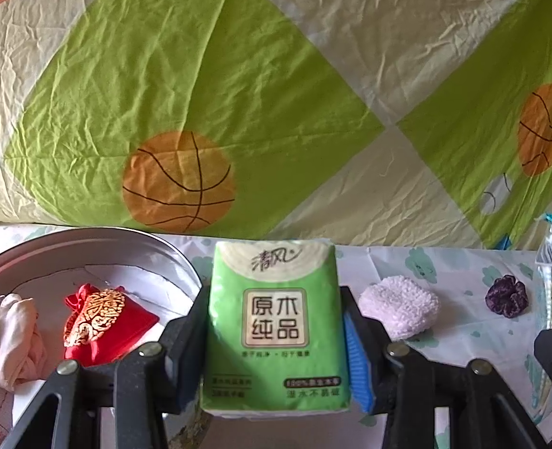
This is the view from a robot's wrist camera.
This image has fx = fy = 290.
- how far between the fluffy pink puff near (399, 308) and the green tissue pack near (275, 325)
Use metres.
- approx. 0.188 metres
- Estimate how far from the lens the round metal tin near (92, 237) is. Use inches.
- approx. 11.0 inches
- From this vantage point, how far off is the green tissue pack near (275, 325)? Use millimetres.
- approx. 94 millimetres
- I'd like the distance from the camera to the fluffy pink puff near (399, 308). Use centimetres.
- approx. 24.0 centimetres
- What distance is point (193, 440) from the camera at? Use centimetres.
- approx. 14.1 centimetres
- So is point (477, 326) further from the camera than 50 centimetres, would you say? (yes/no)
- no
